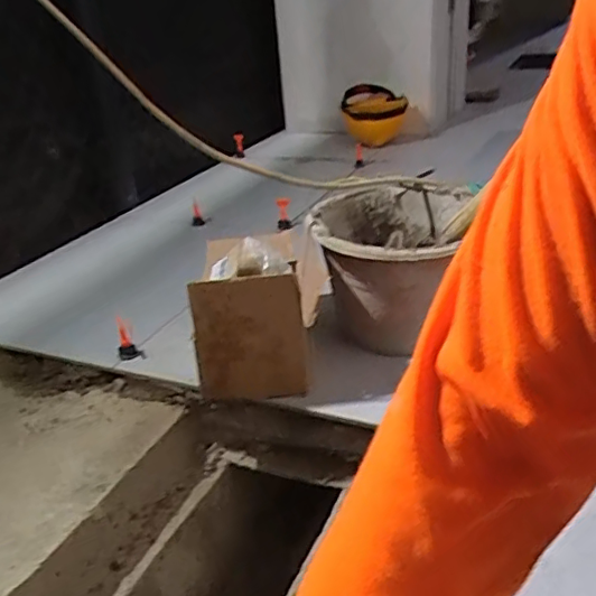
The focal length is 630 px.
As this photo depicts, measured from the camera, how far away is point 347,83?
243.2 cm

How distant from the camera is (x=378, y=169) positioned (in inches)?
77.38

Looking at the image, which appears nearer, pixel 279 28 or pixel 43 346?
pixel 43 346

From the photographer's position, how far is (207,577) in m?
0.982

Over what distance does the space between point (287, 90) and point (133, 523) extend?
174.5 centimetres

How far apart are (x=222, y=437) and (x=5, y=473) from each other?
0.313m

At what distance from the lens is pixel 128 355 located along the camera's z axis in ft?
3.358

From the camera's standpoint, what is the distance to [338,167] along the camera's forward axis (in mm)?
1968

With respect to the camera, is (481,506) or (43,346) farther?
(43,346)

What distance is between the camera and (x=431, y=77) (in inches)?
85.72

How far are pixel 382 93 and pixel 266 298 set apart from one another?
1.594 metres

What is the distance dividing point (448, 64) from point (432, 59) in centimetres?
22.9

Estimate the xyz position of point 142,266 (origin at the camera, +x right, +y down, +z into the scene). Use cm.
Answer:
(-37.7, -7.8, 152.9)

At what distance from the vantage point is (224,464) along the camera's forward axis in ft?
3.195

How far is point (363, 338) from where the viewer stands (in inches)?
40.56

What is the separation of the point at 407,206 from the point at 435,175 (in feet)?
3.043

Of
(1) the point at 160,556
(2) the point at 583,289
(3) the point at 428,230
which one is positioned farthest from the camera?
(3) the point at 428,230

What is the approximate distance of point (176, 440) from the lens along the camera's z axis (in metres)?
0.940

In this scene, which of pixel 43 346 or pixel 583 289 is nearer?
pixel 583 289

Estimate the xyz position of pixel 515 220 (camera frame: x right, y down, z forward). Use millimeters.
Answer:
(94, -33, 271)

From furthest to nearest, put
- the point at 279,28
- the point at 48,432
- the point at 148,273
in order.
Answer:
the point at 279,28 → the point at 148,273 → the point at 48,432

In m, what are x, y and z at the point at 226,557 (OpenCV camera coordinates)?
(-0.115, 0.418, 1.016)

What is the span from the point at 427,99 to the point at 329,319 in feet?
4.595
